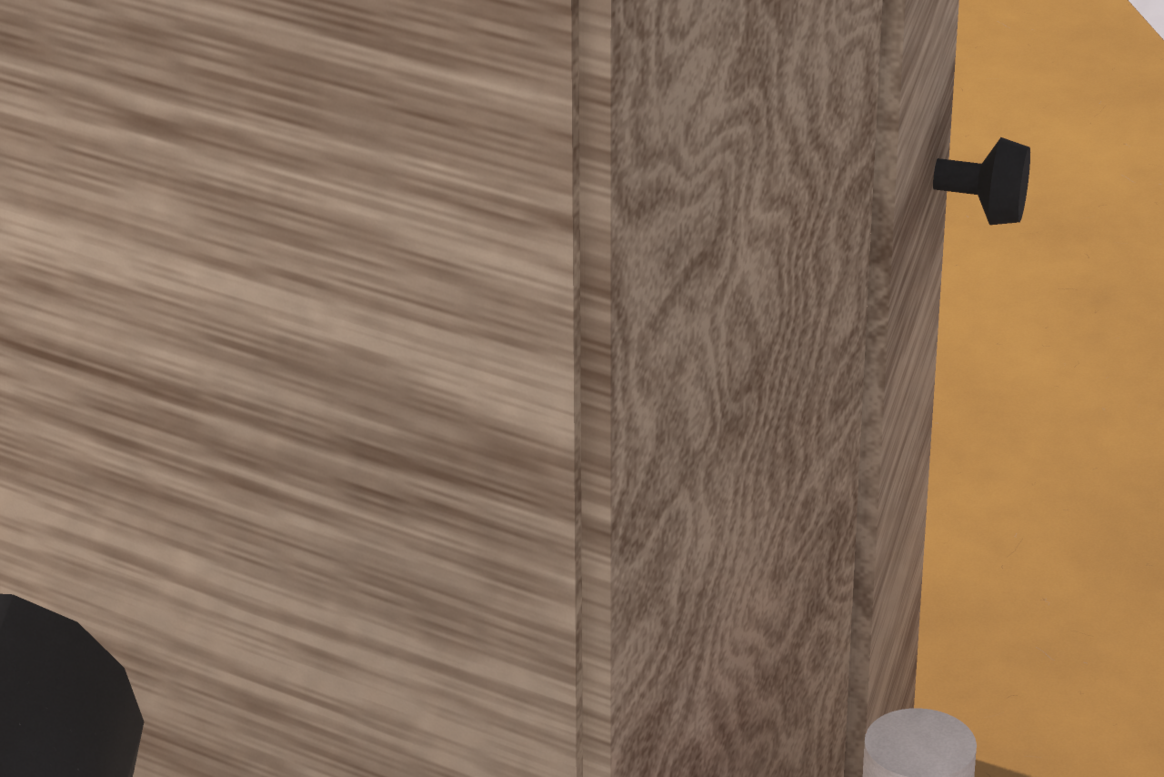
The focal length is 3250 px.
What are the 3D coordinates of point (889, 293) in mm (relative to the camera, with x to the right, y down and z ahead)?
(90, -28, 952)

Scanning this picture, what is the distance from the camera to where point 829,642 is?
100.1cm

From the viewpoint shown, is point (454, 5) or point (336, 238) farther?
point (336, 238)

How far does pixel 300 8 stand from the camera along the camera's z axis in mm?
796

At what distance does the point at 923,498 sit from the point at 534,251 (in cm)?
34.7

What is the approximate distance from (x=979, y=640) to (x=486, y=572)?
41.3 cm

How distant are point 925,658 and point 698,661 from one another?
325 mm

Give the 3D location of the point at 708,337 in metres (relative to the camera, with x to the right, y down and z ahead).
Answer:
(0.033, -0.014, 0.855)

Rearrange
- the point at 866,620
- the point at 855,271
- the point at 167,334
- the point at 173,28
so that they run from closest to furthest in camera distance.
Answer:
the point at 173,28
the point at 167,334
the point at 855,271
the point at 866,620

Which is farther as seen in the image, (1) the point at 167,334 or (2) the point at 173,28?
(1) the point at 167,334

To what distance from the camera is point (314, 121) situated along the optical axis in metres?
0.812

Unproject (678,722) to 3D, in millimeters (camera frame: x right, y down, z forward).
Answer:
(27, 94, 909)

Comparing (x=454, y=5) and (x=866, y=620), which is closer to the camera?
(x=454, y=5)

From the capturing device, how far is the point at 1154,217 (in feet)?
4.926

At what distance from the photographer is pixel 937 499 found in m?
1.308

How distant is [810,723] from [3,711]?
12.73 inches

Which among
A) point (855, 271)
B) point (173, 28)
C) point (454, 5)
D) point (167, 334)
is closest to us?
point (454, 5)

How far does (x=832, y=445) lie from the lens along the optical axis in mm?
957

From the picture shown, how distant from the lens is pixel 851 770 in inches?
41.31

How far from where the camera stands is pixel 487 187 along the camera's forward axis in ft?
2.603

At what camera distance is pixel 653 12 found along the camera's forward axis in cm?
77.3

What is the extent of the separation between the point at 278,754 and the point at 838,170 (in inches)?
9.13
